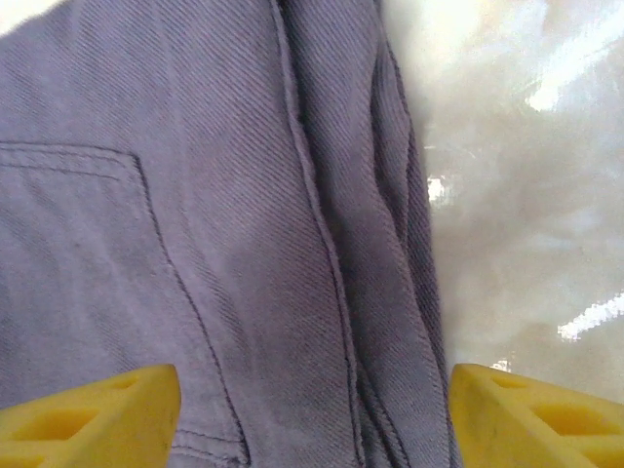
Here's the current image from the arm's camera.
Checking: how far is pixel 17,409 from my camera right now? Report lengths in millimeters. Around 70mm.
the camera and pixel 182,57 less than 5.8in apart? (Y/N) Y.
